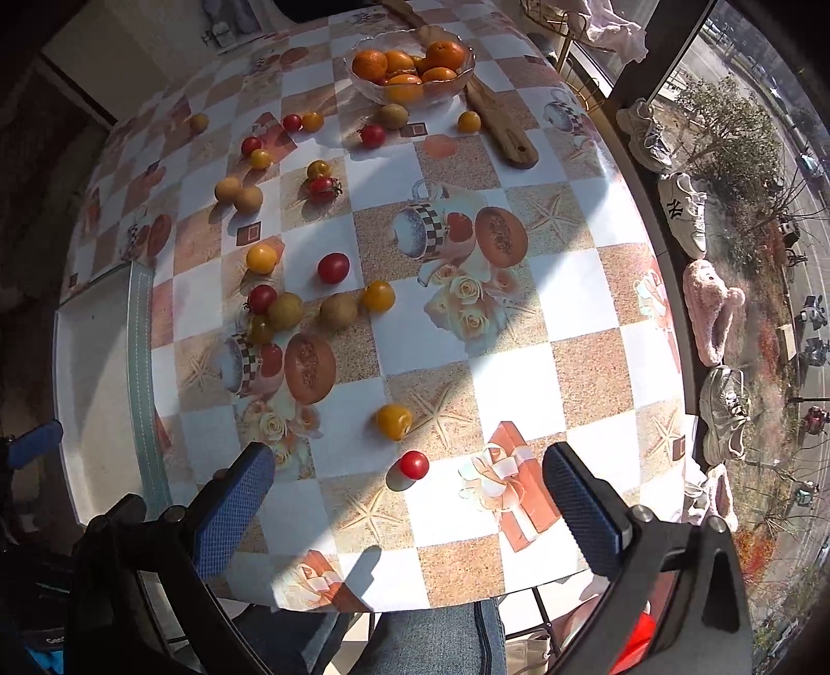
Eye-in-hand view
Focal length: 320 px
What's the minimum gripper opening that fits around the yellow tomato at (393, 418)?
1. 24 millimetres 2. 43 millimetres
1
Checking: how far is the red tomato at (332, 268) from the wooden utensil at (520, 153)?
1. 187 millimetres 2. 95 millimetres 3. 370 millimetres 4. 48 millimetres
1
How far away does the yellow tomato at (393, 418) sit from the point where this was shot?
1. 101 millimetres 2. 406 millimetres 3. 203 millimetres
3
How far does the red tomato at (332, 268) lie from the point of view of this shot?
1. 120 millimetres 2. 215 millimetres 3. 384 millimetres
2
